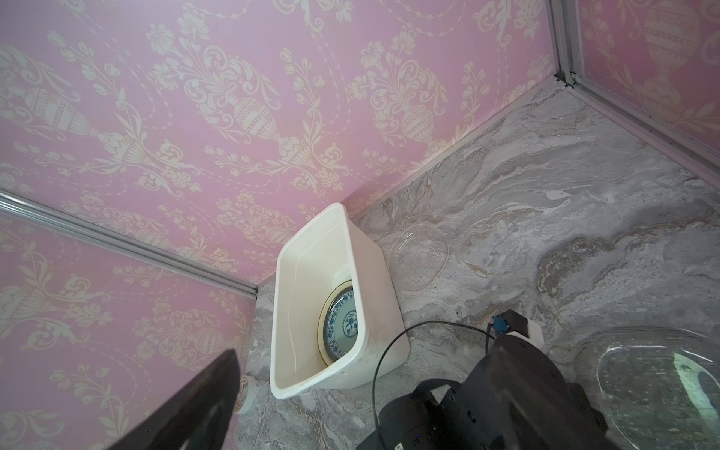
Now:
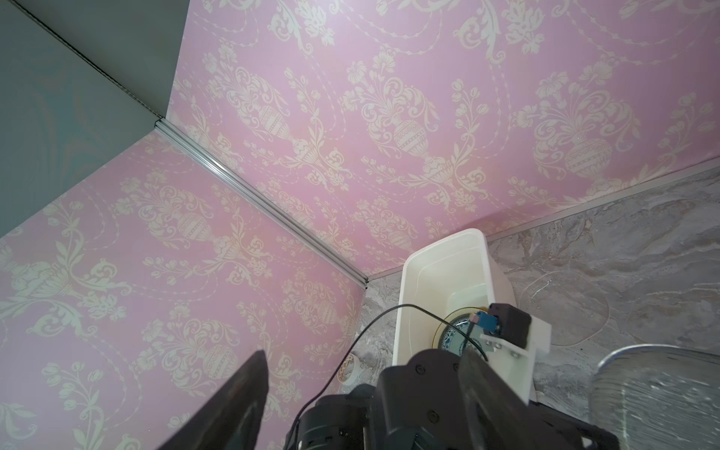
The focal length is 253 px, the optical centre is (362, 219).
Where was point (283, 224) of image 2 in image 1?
[122, 249]
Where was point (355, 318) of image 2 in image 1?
[248, 334]
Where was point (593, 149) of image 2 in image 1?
[419, 115]
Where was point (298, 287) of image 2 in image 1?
[160, 322]
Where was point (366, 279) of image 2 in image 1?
[255, 288]
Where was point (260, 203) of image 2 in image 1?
[74, 229]
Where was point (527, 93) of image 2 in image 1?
[354, 63]
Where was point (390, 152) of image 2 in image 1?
[236, 138]
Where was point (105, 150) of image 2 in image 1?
out of view
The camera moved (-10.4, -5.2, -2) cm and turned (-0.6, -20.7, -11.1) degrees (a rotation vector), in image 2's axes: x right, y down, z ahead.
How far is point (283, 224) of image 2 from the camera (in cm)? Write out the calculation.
Match in image 1: (122, 249)
Lens distortion: small
Corrected for the turn = (122, 249) rotated by (0.6, 20.7, 11.1) degrees = (255, 211)
Parallax in x = 255 - 283 = -28 px
Pixels from centre = 255 - 362 = -107 px
Depth = (focal length * move right - pixels from centre * move ahead) / parallax = (253 * (-10.4) - (-107) * (-2)) / (-28) = (-2631.2 - 214) / (-28) = -2845.2 / (-28) = 101.6 cm
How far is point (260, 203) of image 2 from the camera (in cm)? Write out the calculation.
Match in image 1: (74, 229)
Lens distortion: small
Corrected for the turn = (74, 229) rotated by (0.6, 20.7, 11.1) degrees = (230, 190)
Parallax in x = 230 - 260 = -30 px
Pixels from centre = 230 - 362 = -132 px
Depth = (focal length * move right - pixels from centre * move ahead) / parallax = (253 * (-10.4) - (-132) * (-2)) / (-30) = (-2631.2 - 264) / (-30) = -2895.2 / (-30) = 96.5 cm
